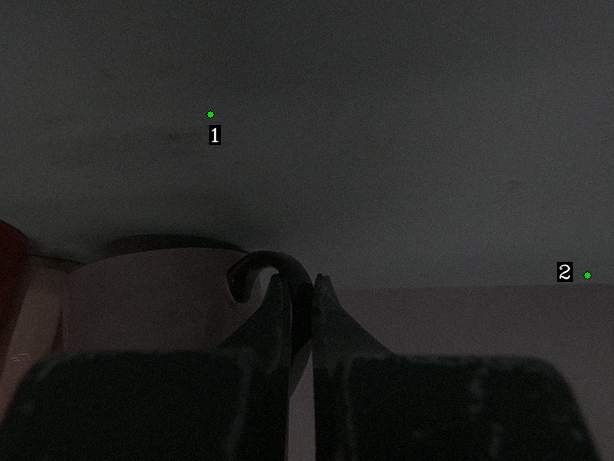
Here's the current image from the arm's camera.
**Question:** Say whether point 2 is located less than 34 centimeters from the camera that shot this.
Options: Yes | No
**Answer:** Yes

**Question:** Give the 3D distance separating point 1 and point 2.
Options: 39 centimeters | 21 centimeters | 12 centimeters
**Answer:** 21 centimeters

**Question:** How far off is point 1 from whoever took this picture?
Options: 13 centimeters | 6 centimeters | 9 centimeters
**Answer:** 9 centimeters

